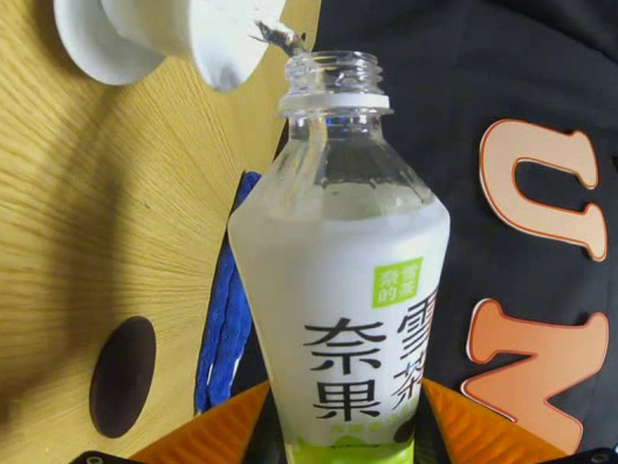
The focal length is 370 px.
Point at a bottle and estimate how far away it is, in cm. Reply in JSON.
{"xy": [337, 232], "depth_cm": 7.8}
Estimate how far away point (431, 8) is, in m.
0.56
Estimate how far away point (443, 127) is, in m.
0.57
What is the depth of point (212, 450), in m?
0.08
